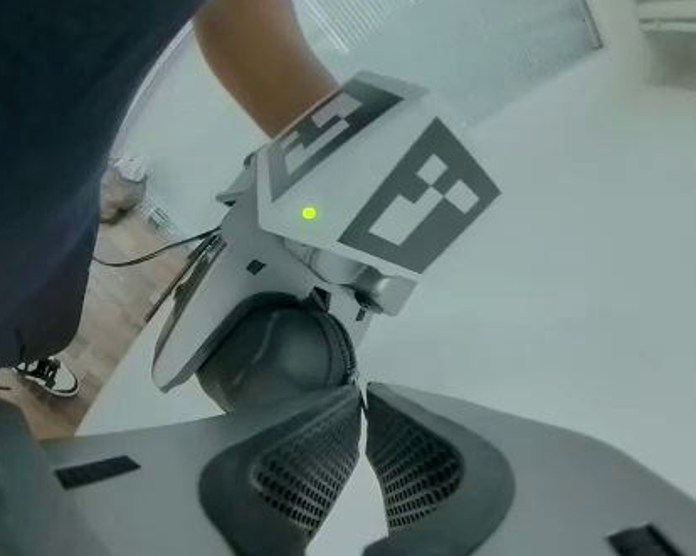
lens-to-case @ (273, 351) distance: 12.2cm
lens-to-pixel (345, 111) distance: 9.9cm
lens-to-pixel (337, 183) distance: 9.2cm
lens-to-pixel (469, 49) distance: 80.0cm
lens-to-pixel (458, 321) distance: 69.1cm
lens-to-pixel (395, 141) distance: 8.5cm
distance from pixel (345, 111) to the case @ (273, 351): 11.7cm
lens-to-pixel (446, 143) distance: 8.9cm
